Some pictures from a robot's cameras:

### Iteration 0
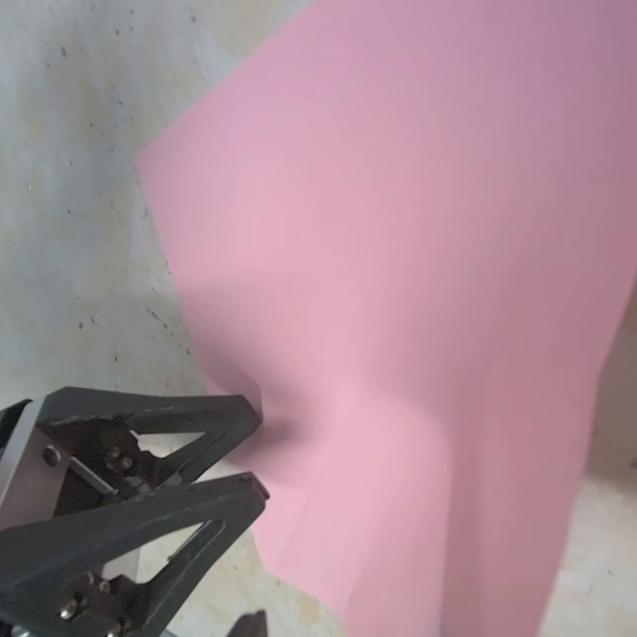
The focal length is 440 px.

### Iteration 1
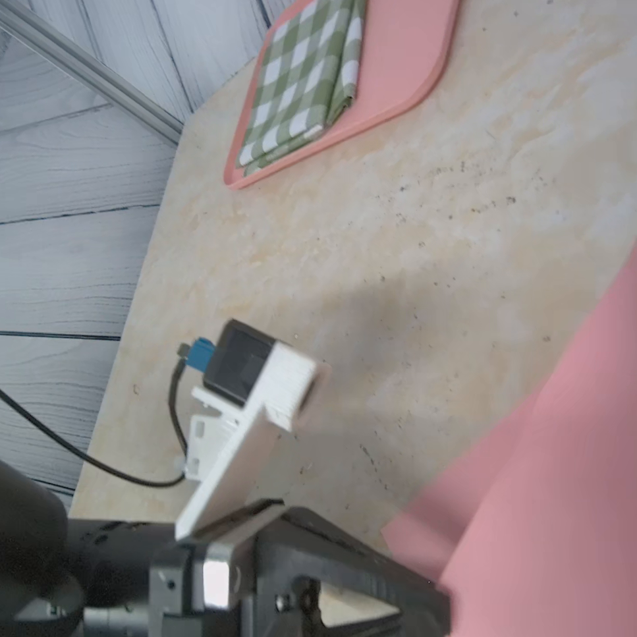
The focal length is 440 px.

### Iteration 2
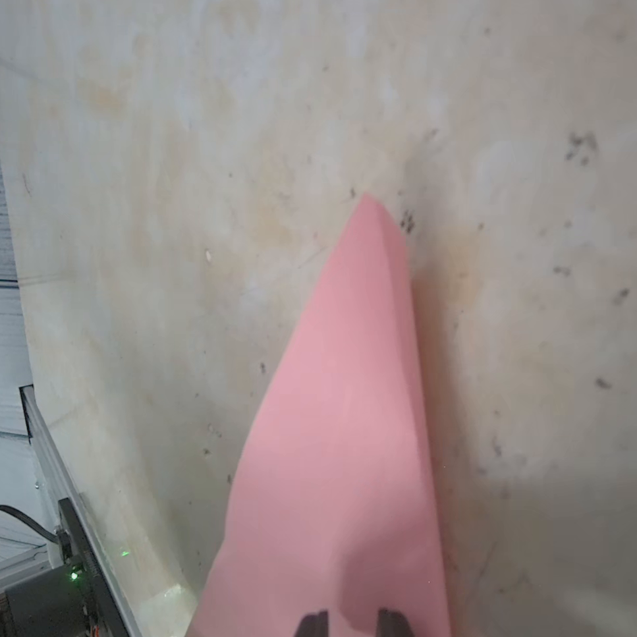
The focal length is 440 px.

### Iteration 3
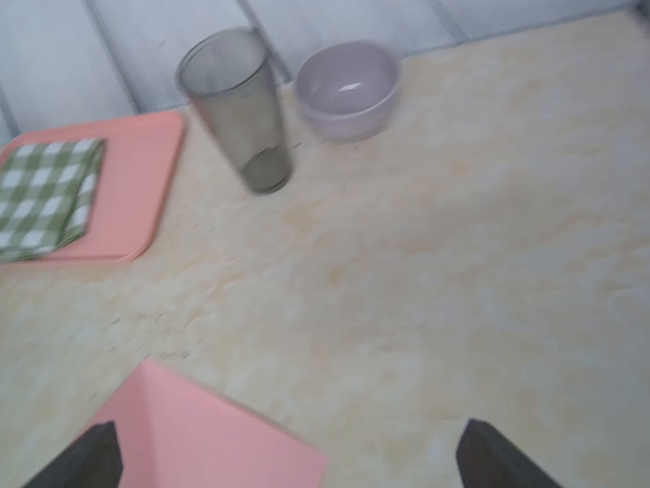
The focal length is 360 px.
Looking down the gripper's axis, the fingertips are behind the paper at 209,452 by 11.6 centimetres.
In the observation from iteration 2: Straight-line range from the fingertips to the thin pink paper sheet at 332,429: 3.9 centimetres.
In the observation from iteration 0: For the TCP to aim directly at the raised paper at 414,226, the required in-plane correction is 1.5 centimetres to the right and 6.7 centimetres up.
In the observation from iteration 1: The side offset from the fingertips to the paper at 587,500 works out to 8.8 centimetres to the right.
